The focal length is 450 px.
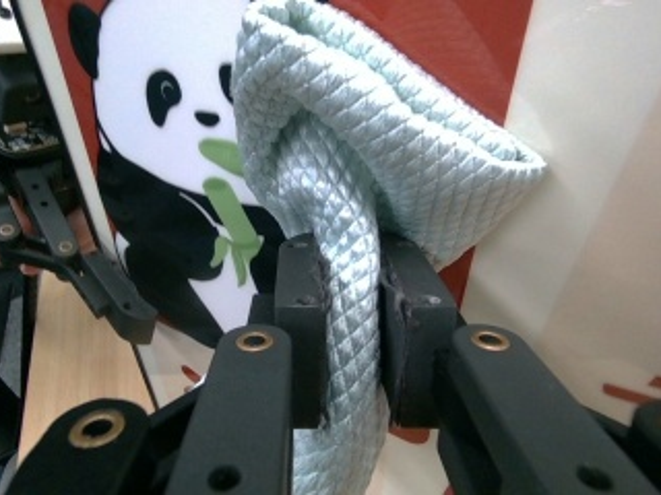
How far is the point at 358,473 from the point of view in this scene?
0.089m

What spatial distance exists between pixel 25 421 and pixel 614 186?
41.7 centimetres

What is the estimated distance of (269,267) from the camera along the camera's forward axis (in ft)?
0.467

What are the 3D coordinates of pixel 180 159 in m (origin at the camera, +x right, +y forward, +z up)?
(-0.047, 0.139, 0.028)

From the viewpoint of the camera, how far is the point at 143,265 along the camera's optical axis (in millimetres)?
178

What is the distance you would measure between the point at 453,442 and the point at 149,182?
0.126 meters

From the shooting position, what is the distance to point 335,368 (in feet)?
0.272

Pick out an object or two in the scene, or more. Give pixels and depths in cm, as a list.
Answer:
- pale blue quilted cloth (358,186): 8.7 cm

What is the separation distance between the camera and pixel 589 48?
0.261 feet

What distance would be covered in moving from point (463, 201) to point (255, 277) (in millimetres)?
85

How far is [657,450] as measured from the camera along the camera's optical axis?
2.15 inches

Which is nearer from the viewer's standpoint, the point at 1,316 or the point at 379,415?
the point at 379,415

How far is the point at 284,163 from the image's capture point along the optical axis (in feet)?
0.297

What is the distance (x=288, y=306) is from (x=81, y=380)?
361mm

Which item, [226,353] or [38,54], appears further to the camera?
[38,54]

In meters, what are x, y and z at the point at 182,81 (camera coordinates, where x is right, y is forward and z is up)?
(-0.041, 0.123, 0.046)

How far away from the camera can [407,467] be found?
0.157 metres

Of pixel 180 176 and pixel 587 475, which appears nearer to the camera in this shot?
pixel 587 475
